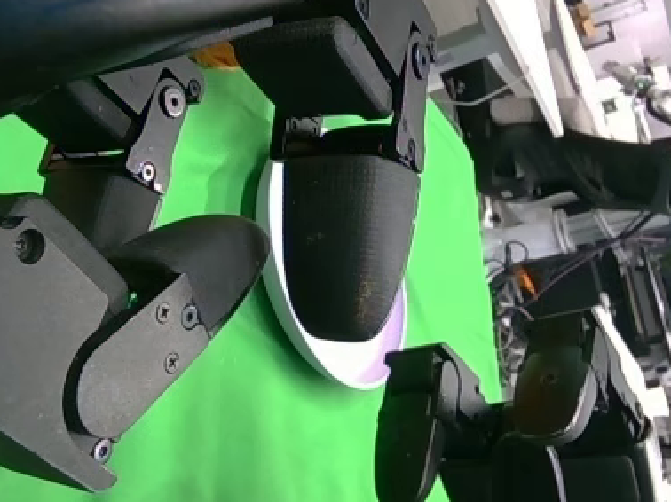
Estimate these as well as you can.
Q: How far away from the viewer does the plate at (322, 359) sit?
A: Depth: 45 centimeters.
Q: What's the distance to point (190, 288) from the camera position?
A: Roughly 11 centimeters.
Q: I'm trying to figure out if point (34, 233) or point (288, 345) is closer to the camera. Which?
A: That's point (34, 233).
